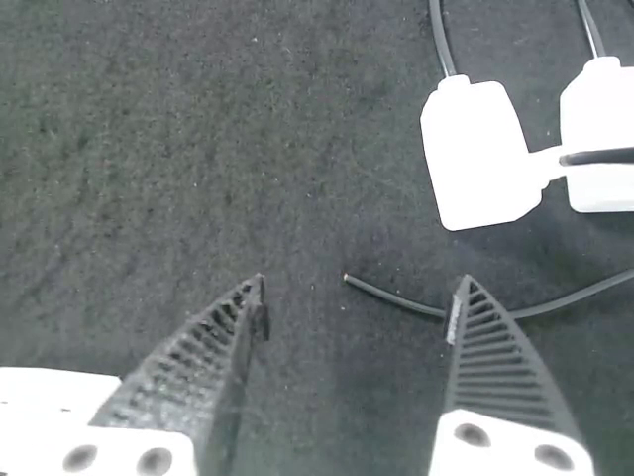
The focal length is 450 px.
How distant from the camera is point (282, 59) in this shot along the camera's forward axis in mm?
186

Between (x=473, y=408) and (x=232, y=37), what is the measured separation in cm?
16.8

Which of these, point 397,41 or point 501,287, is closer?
point 501,287

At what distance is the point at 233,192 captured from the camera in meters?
0.174

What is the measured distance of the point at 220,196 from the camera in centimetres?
17.4

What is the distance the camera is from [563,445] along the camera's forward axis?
75mm

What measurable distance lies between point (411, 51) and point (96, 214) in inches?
5.55

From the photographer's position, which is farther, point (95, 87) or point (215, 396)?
point (95, 87)

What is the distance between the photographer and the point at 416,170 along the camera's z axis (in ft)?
0.561

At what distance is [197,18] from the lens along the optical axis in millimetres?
193

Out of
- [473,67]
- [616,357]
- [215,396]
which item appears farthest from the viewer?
[473,67]

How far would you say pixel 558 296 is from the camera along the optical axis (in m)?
0.157

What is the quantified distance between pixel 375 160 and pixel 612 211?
87 mm

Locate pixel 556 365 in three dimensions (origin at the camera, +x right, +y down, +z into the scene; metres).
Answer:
(0.082, 0.045, 0.152)

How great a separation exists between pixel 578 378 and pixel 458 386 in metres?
0.086

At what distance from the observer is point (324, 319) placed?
160 mm

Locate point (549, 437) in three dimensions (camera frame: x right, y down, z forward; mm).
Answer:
(40, 35, 76)

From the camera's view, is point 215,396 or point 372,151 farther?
point 372,151

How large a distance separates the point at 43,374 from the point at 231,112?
4.58 inches

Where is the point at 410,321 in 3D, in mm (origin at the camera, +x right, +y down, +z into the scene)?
(35, 32, 158)

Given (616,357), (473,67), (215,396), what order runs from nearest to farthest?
(215,396) < (616,357) < (473,67)

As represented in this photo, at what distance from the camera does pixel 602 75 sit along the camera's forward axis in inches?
5.84

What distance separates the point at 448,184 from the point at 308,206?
2.02 inches
